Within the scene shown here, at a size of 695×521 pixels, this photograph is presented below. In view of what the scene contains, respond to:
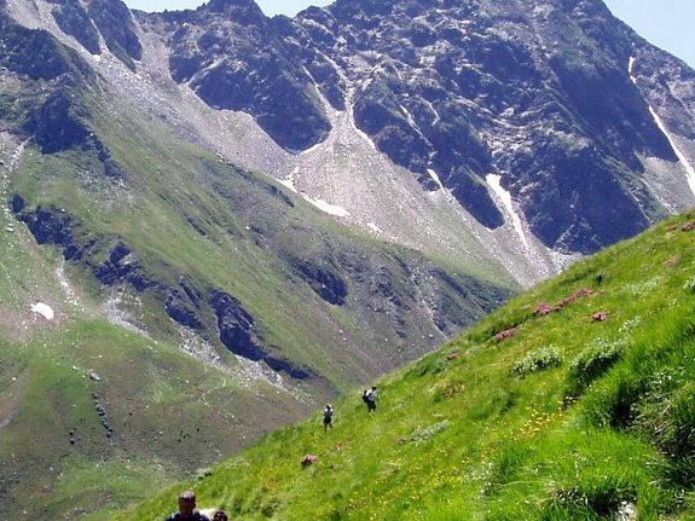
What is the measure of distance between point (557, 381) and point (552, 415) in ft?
13.3

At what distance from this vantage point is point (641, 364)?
1044 centimetres

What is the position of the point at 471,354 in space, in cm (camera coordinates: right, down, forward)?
(458, 370, 3132)

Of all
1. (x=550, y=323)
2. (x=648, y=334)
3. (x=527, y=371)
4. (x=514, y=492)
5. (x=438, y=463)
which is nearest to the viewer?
(x=514, y=492)

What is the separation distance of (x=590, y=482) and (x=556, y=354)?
1319 cm

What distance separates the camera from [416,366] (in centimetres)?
3752

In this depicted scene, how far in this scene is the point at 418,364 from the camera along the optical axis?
37.7 m

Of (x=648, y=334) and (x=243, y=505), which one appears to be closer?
(x=648, y=334)

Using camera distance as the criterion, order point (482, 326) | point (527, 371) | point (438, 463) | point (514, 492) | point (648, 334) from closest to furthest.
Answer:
point (514, 492)
point (648, 334)
point (438, 463)
point (527, 371)
point (482, 326)

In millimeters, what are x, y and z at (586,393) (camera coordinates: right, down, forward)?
(3074, 1801, 11089)

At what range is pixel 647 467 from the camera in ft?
27.9

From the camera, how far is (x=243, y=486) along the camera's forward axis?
26467mm

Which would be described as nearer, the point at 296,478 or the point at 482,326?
the point at 296,478

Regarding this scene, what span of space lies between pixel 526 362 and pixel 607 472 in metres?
13.7

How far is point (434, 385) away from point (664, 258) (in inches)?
378

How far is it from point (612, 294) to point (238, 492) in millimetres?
14015

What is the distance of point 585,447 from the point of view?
9203mm

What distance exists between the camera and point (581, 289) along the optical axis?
3358 centimetres

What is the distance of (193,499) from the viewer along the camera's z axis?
39.7ft

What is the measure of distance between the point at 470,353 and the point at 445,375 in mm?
1768

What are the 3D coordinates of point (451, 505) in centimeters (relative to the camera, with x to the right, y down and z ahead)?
(118, 289, 936)

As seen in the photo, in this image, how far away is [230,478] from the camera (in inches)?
1178

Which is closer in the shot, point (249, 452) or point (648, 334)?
point (648, 334)
